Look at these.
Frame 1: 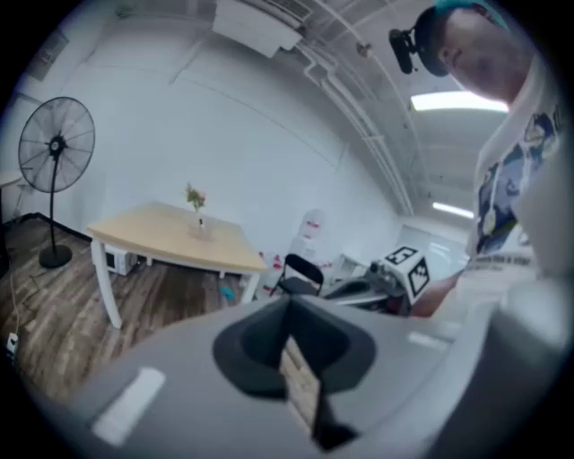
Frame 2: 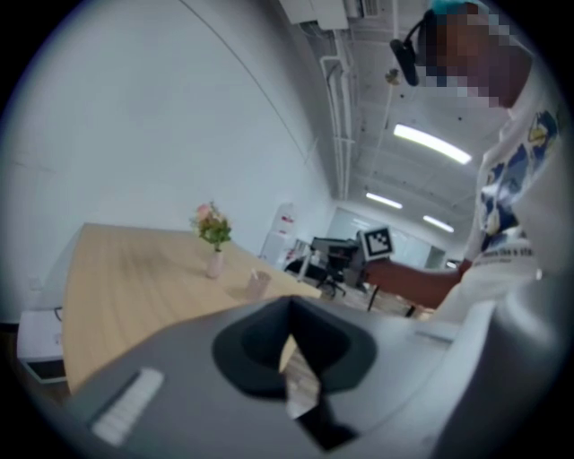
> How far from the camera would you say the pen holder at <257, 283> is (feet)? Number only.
1.6
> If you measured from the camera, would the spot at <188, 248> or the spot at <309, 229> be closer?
spot at <188, 248>
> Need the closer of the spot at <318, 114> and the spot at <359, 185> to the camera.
spot at <318, 114>
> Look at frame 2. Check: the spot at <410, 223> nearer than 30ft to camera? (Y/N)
Y
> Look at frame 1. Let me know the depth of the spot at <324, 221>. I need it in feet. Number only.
6.5
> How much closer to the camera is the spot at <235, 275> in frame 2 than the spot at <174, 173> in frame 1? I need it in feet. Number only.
1.6
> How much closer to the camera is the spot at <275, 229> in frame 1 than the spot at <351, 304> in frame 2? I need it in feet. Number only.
1.7
